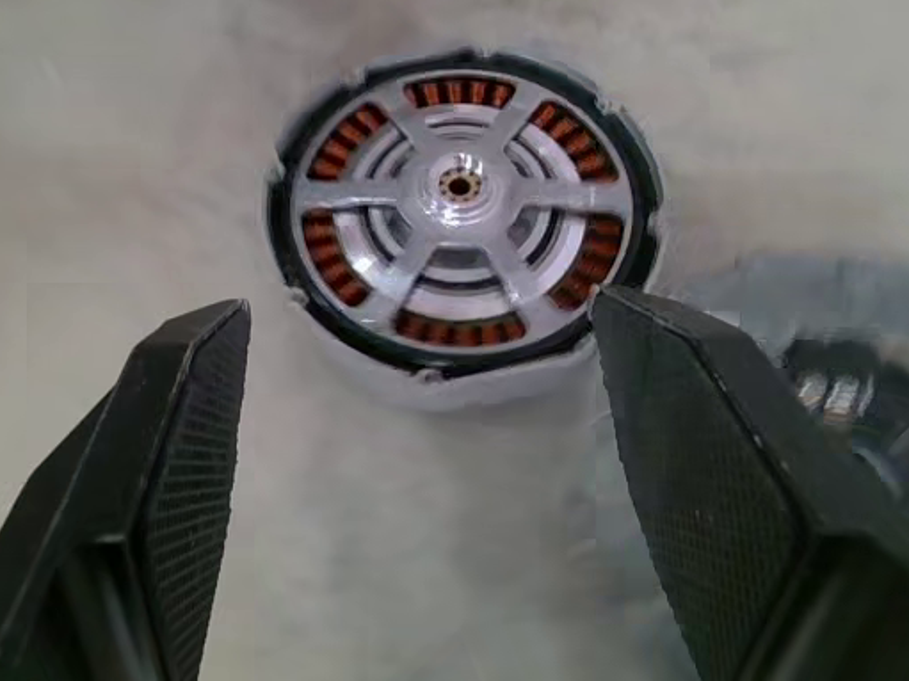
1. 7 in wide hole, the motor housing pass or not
Yes.
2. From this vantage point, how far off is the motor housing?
6.4 in.
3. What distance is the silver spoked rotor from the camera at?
7.0 in.
